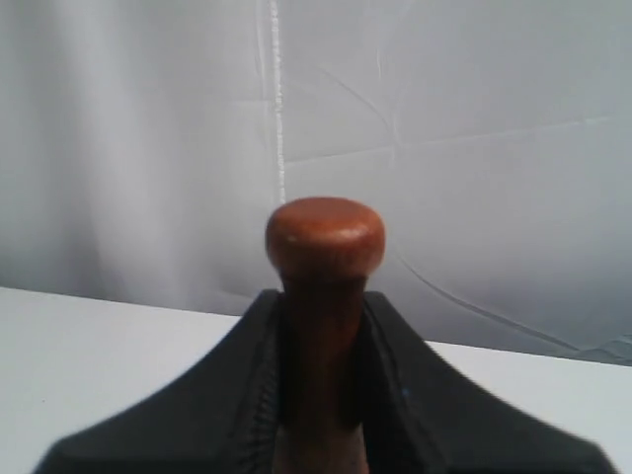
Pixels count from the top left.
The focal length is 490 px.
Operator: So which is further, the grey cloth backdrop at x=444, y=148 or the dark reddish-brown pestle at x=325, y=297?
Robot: The grey cloth backdrop.
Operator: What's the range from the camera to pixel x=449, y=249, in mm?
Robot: ~505 mm.
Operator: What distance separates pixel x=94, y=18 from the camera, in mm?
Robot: ~533 mm.
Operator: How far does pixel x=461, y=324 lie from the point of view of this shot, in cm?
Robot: ~52.9 cm.
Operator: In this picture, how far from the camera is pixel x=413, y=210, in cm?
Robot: ~50.6 cm.
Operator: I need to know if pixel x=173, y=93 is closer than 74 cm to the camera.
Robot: Yes.
